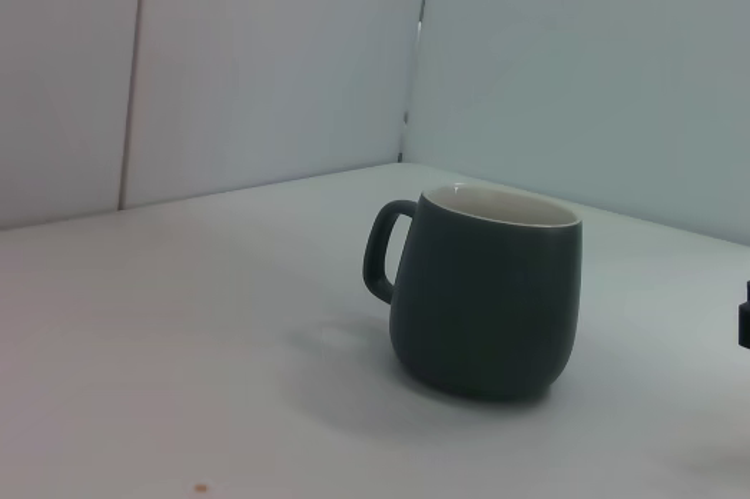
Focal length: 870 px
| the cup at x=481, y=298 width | 119 millimetres |
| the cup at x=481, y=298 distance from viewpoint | 403 millimetres |
